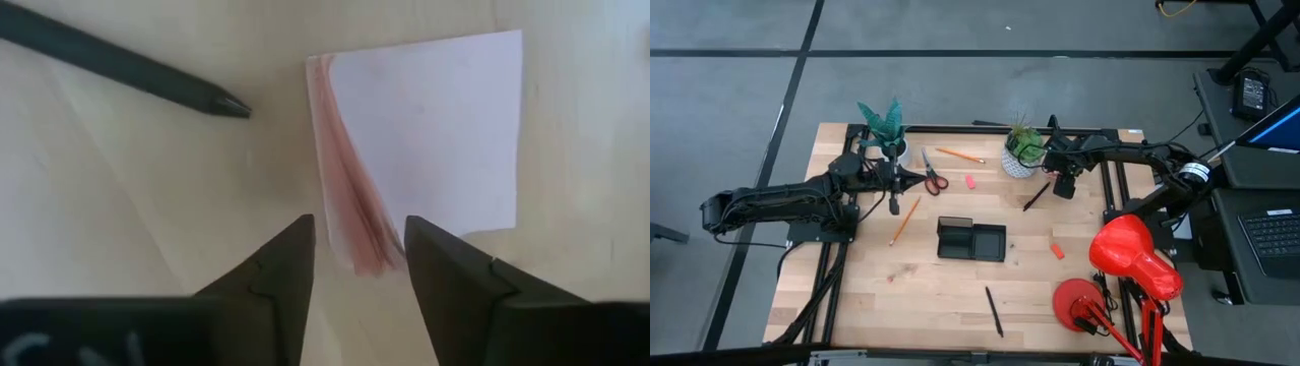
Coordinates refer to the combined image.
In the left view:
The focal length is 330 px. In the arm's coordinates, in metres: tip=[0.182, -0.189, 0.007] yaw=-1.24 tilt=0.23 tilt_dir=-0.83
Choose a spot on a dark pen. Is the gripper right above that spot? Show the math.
Dark pen: at (113, 65)
Spot straight below the gripper: (343, 223)
Offset right in the picture ≈ -0.068 m
Offset up in the picture ≈ 0.054 m
Picture right, in the arm's axes = (cos(yaw), sin(yaw)) = (cos(-1.24), sin(-1.24)) = (0.325, -0.946)
Picture up, in the arm's axes = (-sin(yaw), cos(yaw)) = (0.946, 0.325)
Move = offset right * picture right + offset up * picture up = -0.068 * (0.325, -0.946) + 0.054 * (0.946, 0.325) = (0.029, 0.082) m
Goal = tip + move = (0.182, -0.189) + (0.029, 0.082) = (0.211, -0.107) m
Length of the move = sqrt(0.029^2 + 0.082^2) = 0.087 m
Lined up (within 0.02 m)? 0.087 >= 0.02, so no
